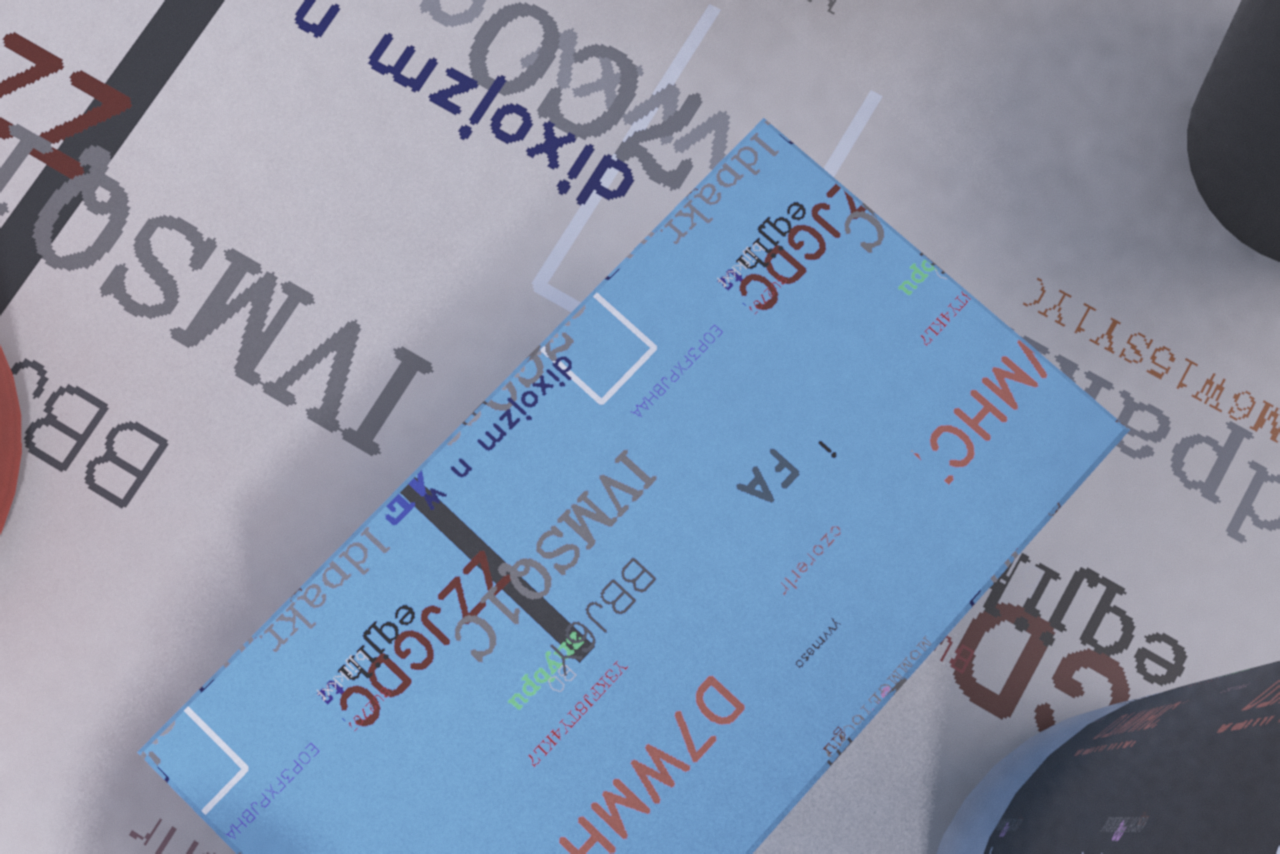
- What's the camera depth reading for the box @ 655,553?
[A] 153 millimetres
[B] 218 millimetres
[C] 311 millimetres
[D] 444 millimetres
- B
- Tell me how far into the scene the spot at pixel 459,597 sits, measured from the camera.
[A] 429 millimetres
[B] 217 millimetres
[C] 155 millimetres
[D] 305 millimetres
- B
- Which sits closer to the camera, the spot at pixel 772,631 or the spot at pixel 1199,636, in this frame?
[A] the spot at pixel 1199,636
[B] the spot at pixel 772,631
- B
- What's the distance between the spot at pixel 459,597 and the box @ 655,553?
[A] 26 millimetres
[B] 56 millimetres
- A
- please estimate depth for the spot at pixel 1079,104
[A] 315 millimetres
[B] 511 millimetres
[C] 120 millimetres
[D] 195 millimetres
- A
